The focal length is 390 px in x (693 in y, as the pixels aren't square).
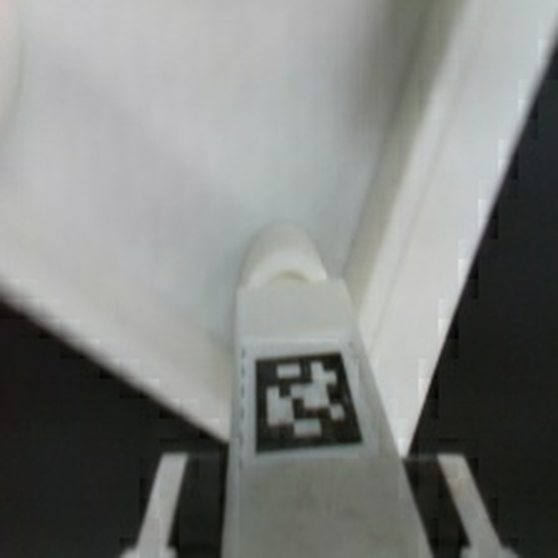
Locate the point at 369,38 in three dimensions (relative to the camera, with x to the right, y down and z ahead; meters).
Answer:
(0.031, -0.047, 0.140)

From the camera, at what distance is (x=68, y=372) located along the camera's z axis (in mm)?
151

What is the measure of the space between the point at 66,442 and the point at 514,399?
0.183m

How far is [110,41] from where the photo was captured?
13.3cm

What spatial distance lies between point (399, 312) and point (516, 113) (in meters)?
0.048

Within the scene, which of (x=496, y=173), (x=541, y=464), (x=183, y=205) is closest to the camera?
(x=496, y=173)

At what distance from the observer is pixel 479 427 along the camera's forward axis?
0.166 meters

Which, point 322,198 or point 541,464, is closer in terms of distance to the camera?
point 322,198

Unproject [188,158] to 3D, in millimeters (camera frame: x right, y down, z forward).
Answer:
(-34, -24, 142)

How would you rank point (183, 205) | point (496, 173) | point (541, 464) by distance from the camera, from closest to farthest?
point (496, 173), point (183, 205), point (541, 464)

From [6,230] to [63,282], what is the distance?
0.021m

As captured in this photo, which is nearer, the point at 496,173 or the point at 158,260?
the point at 496,173

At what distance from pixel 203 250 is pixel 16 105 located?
68 mm

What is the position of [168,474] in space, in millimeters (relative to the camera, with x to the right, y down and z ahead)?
(-23, 23, 80)

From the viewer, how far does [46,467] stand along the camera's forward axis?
15.7 cm

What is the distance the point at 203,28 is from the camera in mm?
135

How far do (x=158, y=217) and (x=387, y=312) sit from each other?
0.274 ft

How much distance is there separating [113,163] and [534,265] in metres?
0.162

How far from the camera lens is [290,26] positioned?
138 millimetres

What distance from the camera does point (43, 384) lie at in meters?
0.151

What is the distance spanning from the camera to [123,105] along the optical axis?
0.137 metres

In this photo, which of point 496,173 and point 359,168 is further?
point 359,168

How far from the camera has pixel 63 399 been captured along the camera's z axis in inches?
6.01
